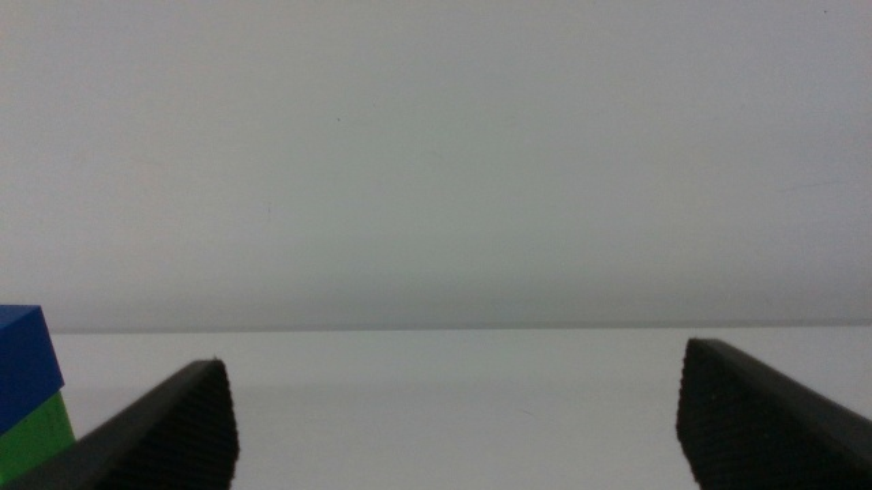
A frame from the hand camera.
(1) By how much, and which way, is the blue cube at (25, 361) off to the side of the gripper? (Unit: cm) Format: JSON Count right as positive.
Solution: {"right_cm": -22.0}
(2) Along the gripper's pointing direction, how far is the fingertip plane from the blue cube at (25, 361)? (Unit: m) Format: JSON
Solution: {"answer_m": 0.178}
